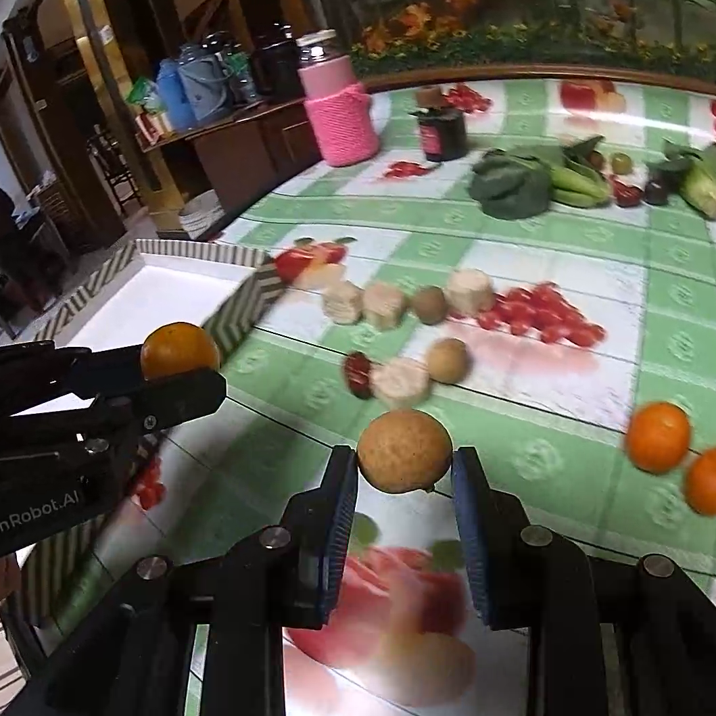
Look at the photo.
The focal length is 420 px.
(1) Coming at the orange at 658,434 from the same side as the dark small jar at 444,140: is that the left or right in the camera image?
Solution: Left
(2) If the orange at 658,434 were shoved straight away from the dark small jar at 444,140, which way would it slide in the camera's view, left or right?
Solution: Right
(3) If the gripper always grabs whichever remaining object is closest to the camera, would it grab the tan round fruit at 403,452 later than the dark small jar at 444,140?
Solution: No
(4) If you could just squeeze the tan round fruit at 403,452 through an opening, would the dark small jar at 444,140 make it through that same opening?
Solution: No
(5) If a horizontal line sweeps down the photo from its top edge, which would it touch first, the dark small jar at 444,140 or the orange at 658,434?
Solution: The dark small jar
(6) Suppose the robot's fingers can barely span the dark small jar at 444,140. Would they span the tan round fruit at 403,452?
Solution: Yes
